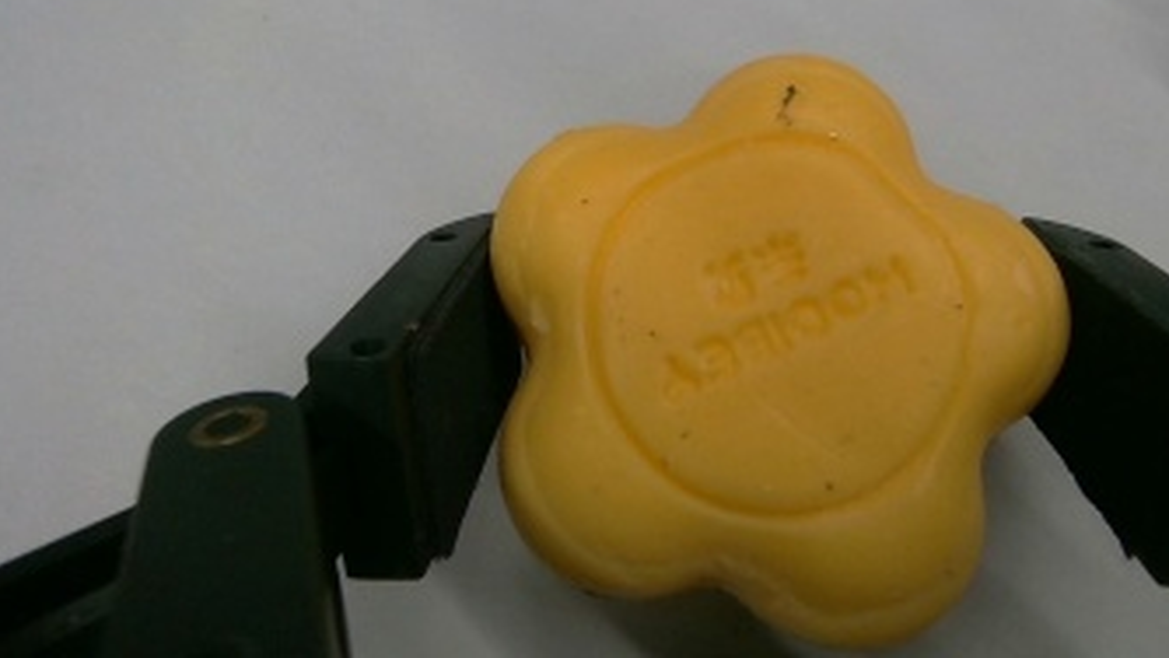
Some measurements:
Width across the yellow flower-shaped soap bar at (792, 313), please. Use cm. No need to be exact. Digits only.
5
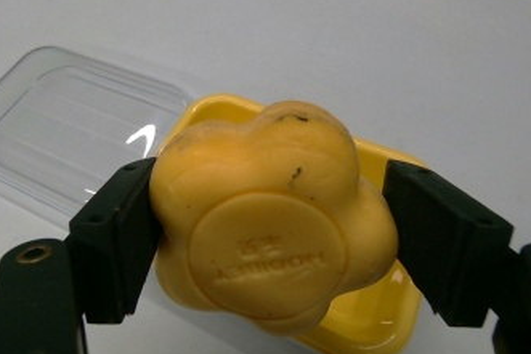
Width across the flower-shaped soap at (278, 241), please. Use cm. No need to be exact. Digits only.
5
